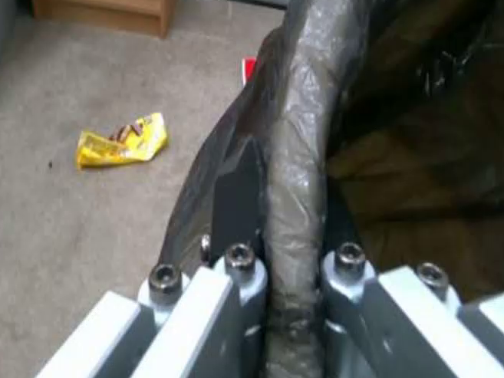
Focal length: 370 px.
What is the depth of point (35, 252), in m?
0.615
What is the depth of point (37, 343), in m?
0.528
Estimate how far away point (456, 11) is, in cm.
19.1
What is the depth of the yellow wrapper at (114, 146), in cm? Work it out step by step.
Real size ≈ 18.2 cm
Edge pixels: (76, 156), (166, 133)
Size in pixels = √((166 - 76)² + (156 - 133)²) = 93 px
Distance from the camera = focal length · real size / size in pixels = 370 · 18.2 / 93 = 72.4 cm
